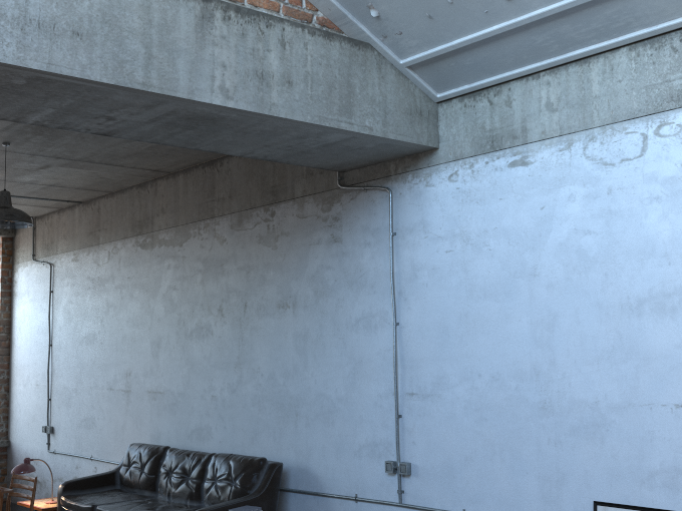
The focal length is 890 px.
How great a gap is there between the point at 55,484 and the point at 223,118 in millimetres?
7370

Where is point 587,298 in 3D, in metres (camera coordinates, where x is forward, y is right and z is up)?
(5.59, 1.55, -0.27)

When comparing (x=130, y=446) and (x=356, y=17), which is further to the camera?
(x=130, y=446)

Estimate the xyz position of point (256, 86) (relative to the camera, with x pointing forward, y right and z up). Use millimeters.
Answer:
(5547, -530, 1057)

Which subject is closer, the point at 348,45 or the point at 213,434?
the point at 348,45

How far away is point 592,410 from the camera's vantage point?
552 cm

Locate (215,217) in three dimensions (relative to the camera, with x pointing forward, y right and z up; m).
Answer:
(8.89, -1.26, 0.38)

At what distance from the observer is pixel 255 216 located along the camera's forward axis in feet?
27.5

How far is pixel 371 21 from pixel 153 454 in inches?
196

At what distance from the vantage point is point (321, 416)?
748 centimetres

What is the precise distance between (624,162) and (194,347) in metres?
5.07

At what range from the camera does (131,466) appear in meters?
9.08

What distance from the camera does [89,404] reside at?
1074 centimetres

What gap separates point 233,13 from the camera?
5486mm

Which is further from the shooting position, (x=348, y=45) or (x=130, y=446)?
(x=130, y=446)

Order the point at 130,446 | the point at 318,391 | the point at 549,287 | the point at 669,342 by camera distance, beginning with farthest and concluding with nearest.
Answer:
the point at 130,446 > the point at 318,391 > the point at 549,287 > the point at 669,342

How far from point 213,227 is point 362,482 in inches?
123

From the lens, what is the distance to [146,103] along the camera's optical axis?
529cm

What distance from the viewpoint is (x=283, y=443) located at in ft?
25.8

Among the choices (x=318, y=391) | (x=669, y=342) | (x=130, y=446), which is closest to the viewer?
(x=669, y=342)

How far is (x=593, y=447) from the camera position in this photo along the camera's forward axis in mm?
5506

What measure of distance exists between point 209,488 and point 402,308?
2.60 meters

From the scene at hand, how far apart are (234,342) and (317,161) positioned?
233 cm
